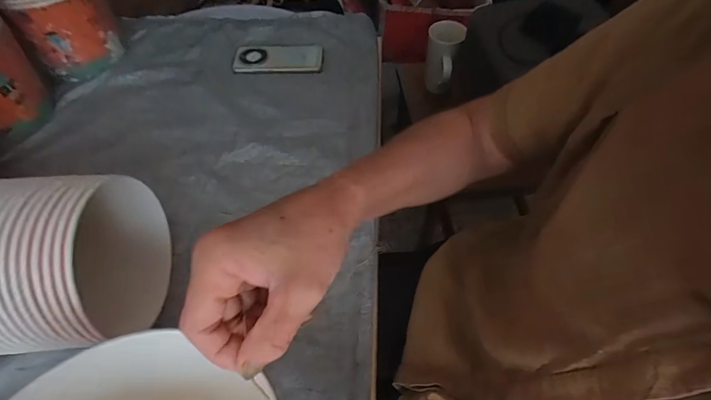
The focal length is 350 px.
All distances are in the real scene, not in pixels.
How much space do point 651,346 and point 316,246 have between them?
19.0 centimetres

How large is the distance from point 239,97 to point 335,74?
178mm

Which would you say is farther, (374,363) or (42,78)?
(42,78)

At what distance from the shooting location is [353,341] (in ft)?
1.267

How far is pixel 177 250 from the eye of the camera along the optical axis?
446 millimetres

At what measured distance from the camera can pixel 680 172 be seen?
0.202 metres

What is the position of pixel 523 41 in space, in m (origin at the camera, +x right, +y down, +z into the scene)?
(0.312, -0.294, 0.665)

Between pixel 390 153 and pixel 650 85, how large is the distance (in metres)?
0.171

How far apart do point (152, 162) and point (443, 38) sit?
67.1cm

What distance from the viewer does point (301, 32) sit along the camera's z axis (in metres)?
0.707

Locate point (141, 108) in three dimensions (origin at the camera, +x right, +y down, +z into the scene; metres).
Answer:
(-0.348, -0.148, 0.582)

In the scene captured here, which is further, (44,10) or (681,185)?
(44,10)

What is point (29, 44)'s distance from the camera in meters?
0.546

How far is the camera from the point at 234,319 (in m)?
0.219

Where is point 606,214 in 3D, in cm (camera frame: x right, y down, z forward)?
(16.9, 1.0, 23.9)

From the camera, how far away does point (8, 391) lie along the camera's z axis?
1.182 feet

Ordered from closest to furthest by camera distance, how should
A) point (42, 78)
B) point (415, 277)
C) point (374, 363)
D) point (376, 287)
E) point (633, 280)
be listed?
point (633, 280) < point (374, 363) < point (376, 287) < point (415, 277) < point (42, 78)

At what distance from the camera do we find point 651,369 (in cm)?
18.4

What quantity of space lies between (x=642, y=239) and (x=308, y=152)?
417mm

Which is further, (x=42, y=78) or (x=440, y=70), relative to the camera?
(x=440, y=70)

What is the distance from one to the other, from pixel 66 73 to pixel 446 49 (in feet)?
2.397

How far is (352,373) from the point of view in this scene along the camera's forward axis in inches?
14.48

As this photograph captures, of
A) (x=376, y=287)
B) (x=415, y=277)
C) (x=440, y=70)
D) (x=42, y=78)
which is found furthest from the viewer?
(x=440, y=70)
